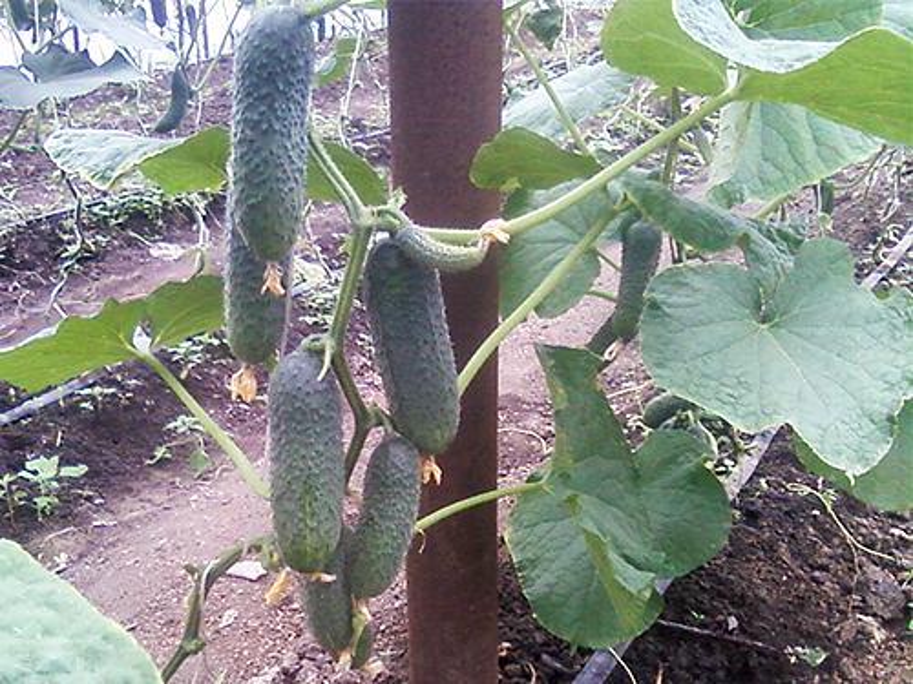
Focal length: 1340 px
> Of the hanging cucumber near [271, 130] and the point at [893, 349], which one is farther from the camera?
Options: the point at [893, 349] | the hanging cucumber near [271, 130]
the point at [893, 349]
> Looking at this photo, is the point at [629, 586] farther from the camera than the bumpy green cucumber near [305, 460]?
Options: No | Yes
Yes
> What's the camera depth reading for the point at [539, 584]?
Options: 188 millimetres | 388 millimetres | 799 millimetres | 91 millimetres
799 millimetres
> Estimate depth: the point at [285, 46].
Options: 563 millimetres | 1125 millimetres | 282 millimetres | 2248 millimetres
563 millimetres
